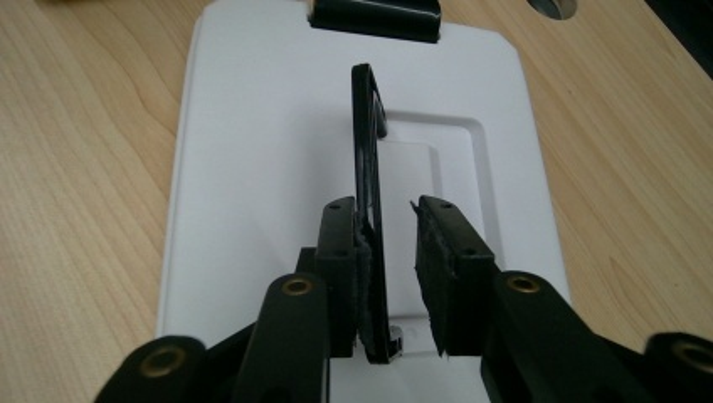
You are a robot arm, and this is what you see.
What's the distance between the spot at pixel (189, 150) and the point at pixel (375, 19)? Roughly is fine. Approx. 11cm
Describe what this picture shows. A black two-fingered gripper has its jaws apart around a thin black object, above a white panel with rounded corners and a recessed area.
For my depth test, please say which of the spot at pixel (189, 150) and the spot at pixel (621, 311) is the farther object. The spot at pixel (621, 311)
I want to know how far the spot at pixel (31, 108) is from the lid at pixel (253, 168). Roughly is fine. Approx. 11cm
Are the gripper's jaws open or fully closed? Open
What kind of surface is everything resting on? A light wood-grain tabletop
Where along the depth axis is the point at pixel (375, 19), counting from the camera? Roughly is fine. Approx. 18cm
